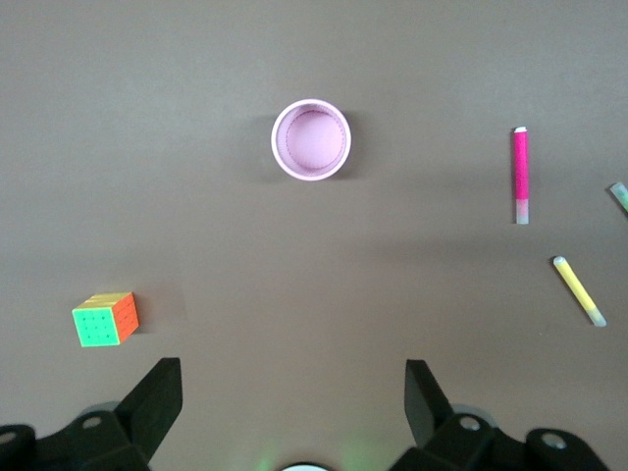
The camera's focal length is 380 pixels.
(1) Does the robot need to move its hand up or down, as its camera sees things, to point at the pink cup at [311, 138]?
Solution: up
(2) What distance along the pointing axis separates the jaws from the pink cup at [311, 138]? Use centimeters. No need to be exact. Digits only.
Solution: 37
